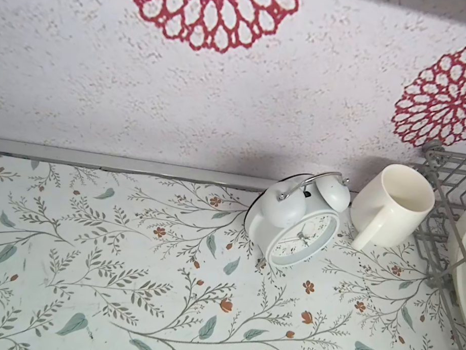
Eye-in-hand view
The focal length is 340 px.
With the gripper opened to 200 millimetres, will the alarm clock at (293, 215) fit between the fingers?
Yep
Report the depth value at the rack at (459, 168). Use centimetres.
53.4
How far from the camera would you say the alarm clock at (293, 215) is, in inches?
13.7
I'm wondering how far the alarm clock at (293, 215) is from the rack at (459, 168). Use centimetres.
34.8
